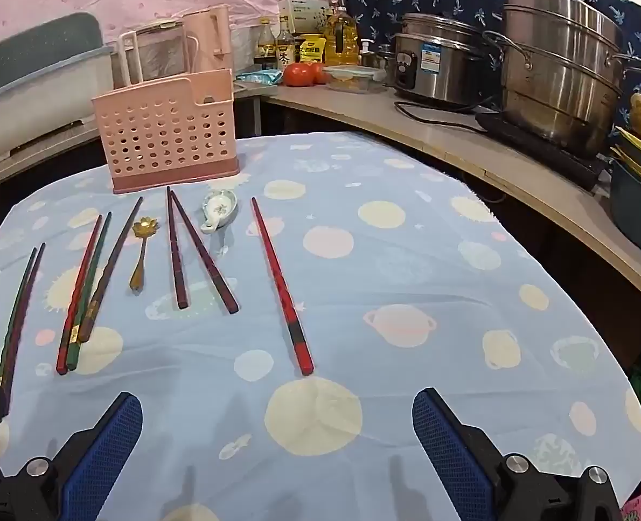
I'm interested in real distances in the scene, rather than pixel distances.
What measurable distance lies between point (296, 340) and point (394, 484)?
109 millimetres

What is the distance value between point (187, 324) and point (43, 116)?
0.713 meters

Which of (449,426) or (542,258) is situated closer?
(449,426)

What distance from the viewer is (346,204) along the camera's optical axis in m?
0.371

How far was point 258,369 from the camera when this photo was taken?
0.194 m

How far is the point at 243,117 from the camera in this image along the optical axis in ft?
2.690

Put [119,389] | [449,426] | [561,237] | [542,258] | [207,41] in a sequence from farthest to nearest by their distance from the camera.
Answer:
[207,41], [542,258], [561,237], [119,389], [449,426]

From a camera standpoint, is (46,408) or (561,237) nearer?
(46,408)

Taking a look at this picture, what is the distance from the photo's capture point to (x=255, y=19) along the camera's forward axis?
0.984 meters

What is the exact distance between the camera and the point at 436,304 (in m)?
0.251

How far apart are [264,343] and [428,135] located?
1.616 feet

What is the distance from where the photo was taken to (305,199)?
0.378 meters

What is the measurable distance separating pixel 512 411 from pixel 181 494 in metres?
0.202

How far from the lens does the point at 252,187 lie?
40.1cm

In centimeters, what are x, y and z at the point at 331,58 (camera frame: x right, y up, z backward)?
(5.6, 66.6, -96.0)

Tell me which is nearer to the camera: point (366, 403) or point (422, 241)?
point (366, 403)

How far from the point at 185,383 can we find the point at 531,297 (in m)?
0.298

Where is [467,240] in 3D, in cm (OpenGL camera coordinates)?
(15.7, 2.5, -33.2)

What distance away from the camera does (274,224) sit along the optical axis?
0.332 metres

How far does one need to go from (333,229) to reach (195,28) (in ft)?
2.654

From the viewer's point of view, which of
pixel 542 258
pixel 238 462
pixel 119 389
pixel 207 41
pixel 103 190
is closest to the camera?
pixel 238 462

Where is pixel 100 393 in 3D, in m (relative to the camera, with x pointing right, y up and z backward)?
(-0.139, -0.082, -0.167)

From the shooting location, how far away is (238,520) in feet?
0.392
